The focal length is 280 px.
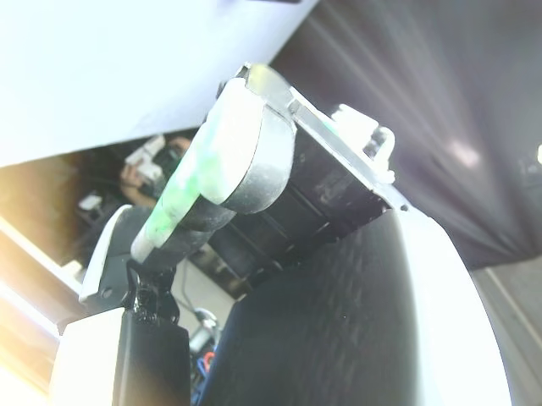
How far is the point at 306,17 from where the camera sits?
0.65 m

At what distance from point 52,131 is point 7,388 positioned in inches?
11.51

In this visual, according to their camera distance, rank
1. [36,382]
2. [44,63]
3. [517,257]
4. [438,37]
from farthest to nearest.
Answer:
[517,257] > [438,37] > [36,382] > [44,63]

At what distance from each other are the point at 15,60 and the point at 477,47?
75.9cm

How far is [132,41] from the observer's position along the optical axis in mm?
283

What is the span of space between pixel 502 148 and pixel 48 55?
2.792 ft

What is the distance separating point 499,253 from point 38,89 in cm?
106.2

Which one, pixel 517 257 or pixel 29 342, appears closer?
pixel 29 342

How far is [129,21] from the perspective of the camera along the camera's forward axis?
26.1cm

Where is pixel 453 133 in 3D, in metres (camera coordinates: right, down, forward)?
(0.408, -0.207, 0.694)

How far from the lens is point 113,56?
10.97 inches

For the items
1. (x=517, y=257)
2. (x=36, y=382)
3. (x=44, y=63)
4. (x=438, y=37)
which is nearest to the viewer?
(x=44, y=63)

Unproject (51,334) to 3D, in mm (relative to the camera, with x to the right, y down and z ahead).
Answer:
(-326, 162, 373)

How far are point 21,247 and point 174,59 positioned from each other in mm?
380

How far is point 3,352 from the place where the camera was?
32.0cm

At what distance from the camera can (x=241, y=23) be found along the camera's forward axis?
432 millimetres

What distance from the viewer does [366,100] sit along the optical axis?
2.343 feet

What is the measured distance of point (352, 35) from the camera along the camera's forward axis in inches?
25.41

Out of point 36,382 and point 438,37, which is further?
point 438,37

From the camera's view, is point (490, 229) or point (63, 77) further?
point (490, 229)

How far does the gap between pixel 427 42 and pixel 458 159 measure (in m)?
0.29

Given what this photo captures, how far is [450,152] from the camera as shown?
0.72 m

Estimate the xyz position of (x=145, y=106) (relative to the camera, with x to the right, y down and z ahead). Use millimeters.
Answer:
(-205, -156, 393)
